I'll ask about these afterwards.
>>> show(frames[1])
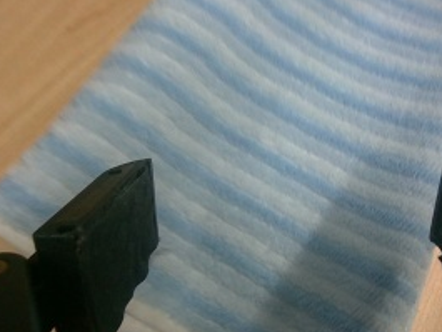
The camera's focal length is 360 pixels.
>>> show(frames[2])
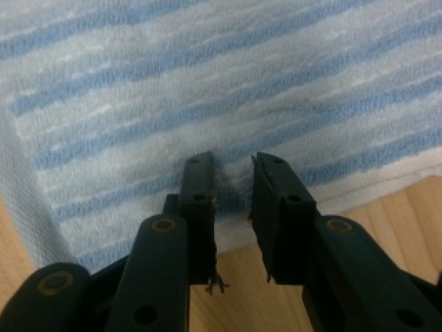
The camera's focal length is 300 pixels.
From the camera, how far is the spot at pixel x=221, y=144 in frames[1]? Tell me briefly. 153 mm or so.
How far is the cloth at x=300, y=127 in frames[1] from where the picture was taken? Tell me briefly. Roughly 155 mm from the viewpoint.
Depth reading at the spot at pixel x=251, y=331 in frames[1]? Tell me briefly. Depth: 130 mm.
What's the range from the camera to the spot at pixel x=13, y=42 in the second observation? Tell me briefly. It's roughly 100 mm from the lens.
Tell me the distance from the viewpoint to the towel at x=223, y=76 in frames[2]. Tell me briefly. Looks like 115 mm.
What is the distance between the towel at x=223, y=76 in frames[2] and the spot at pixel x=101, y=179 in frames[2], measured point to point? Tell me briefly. ~60 mm
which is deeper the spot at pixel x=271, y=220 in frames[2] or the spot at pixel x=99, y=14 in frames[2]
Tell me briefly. The spot at pixel x=99, y=14 in frames[2].
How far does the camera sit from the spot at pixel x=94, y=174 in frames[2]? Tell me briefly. Around 109 mm.
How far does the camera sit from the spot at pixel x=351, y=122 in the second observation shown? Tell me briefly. Estimated at 125 mm.
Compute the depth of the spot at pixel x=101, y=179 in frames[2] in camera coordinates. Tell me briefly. I'd say 109 mm.
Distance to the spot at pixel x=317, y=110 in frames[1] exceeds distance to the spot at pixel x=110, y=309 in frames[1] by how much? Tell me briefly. 79 mm.
